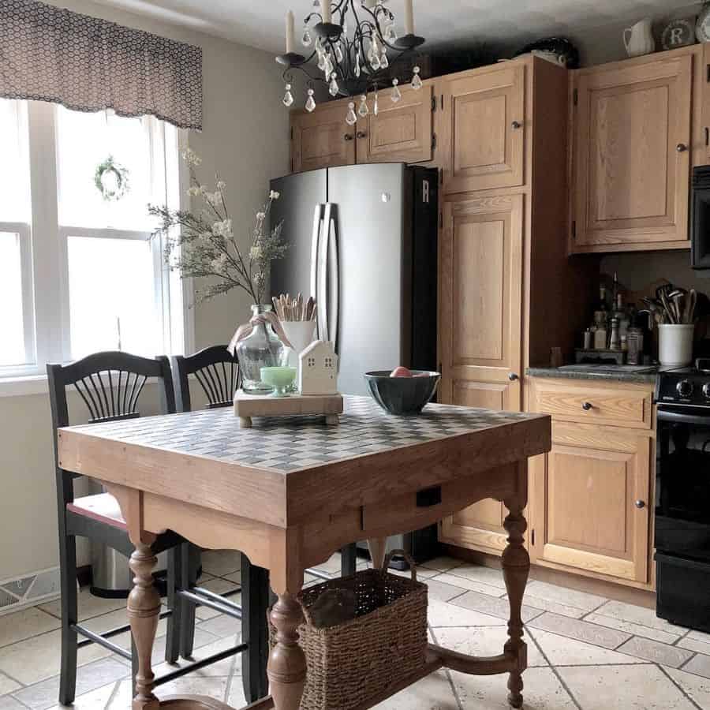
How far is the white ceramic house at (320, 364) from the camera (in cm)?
201.2
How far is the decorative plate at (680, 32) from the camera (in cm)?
333.0
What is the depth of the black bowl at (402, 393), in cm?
212.7
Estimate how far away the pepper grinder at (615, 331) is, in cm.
357.0
